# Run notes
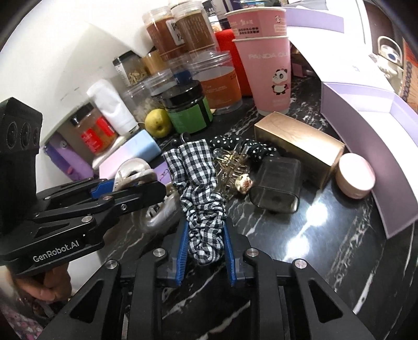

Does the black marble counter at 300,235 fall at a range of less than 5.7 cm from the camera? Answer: no
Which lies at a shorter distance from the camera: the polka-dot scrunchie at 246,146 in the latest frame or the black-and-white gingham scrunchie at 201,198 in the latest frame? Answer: the black-and-white gingham scrunchie
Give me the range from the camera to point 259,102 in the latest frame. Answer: approx. 22.8 cm
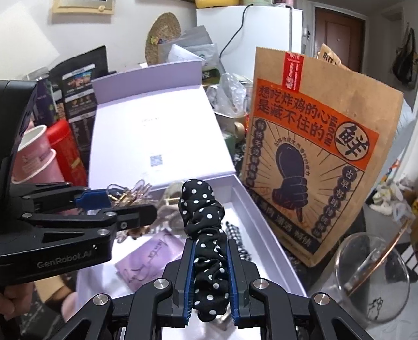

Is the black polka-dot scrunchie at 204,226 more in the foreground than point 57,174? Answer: yes
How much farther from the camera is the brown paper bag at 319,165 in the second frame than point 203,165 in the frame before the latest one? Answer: 6.3 cm
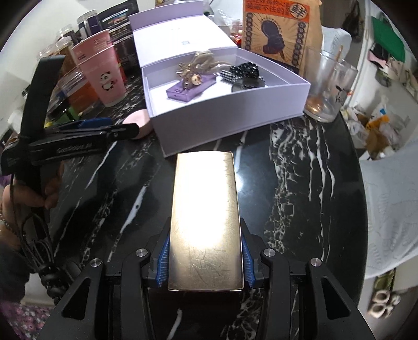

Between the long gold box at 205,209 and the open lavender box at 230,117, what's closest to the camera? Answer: the long gold box
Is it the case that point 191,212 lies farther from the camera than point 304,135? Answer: no
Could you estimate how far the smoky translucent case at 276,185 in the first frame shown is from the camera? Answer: approx. 12.2 cm
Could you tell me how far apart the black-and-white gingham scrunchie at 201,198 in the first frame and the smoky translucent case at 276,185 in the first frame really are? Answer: approx. 6.3 cm
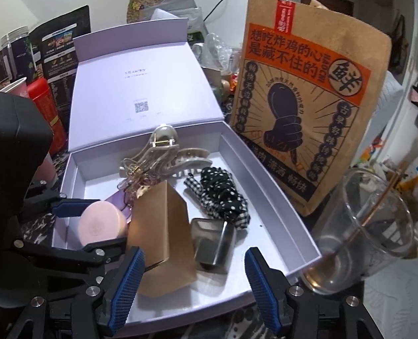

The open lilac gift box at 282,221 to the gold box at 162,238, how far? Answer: approx. 12.0 cm
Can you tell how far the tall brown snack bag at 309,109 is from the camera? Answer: approx. 18.4 cm
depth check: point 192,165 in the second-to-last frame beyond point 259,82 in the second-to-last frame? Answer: no
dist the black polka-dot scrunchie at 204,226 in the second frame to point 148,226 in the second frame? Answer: approx. 7.4 cm
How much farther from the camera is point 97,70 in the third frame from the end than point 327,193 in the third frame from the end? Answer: approx. 15.6 cm
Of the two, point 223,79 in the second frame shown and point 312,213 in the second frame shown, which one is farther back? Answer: point 223,79 in the second frame shown
